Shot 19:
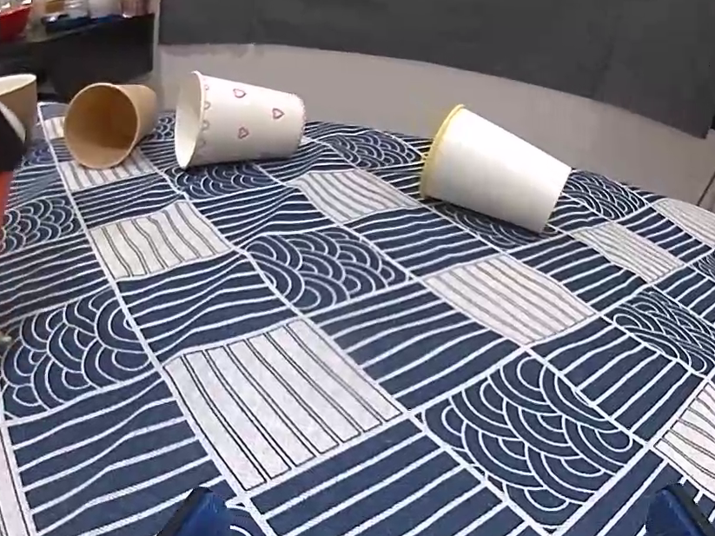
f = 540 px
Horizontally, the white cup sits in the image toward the right.
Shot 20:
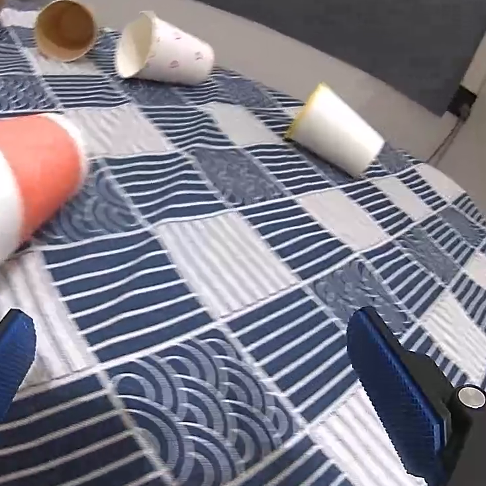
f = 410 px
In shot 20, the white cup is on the left.
